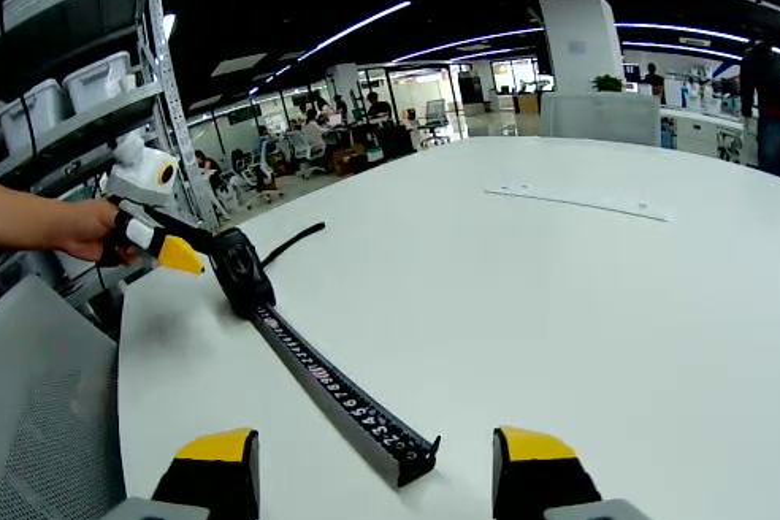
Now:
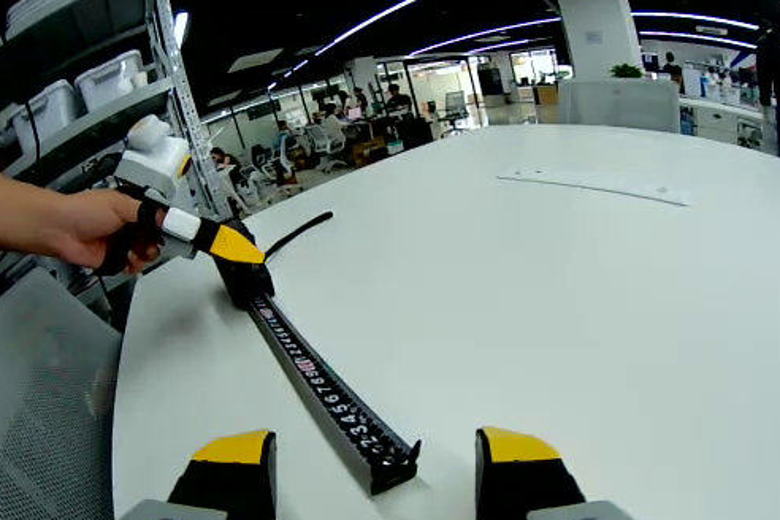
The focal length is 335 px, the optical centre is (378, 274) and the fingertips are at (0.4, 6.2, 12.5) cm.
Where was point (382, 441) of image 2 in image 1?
[403, 439]
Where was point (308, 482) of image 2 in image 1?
[332, 480]
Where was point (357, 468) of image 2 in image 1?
[382, 464]
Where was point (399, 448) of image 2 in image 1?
[419, 444]
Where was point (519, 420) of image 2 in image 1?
[529, 421]
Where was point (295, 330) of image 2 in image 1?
[303, 339]
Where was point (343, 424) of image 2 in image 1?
[365, 425]
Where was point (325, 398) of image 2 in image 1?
[344, 403]
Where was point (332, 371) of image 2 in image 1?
[346, 378]
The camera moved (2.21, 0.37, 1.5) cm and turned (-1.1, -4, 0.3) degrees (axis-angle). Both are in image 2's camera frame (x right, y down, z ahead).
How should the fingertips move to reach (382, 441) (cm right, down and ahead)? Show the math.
In image 1: (403, 439)
Lens distortion: small
Without the rotation = (403, 439) rotated by (1.1, 4, -0.3) degrees = (427, 432)
Disparity in x = 427 − 382 = 45 px
Pixels from centre = 427 − 378 = 49 px
Depth = (focal length × move right − pixels from centre × move ahead) ÷ disparity = (335 × 2.21 − 49 × 1.5) ÷ 45 = (740.35 − 73.5) ÷ 45 = 666.85 ÷ 45 = 14.8 cm
Right of the camera ≈ 0.2 cm
Down from the camera ≈ 8.1 cm
Offset = (right, down, depth) − fingertips = (0.2, 8.1, 14.8) − (0.4, 6.2, 12.5) = (-0.2, 1.9, 2.3) cm
Is that point where the fingertips would close? no
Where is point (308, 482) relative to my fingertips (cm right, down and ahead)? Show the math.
In image 1: (332, 480)
Lens distortion: too large to triangulate
Depth by eye ≈ 14.1 cm
Right of the camera ≈ -3.5 cm
Down from the camera ≈ 10.3 cm
Offset = (right, down, depth) − fingertips = (-3.5, 10.3, 14.1) − (0.4, 6.2, 12.5) = (-3.9, 4.1, 1.6) cm
Is that point where the fingertips would close? no
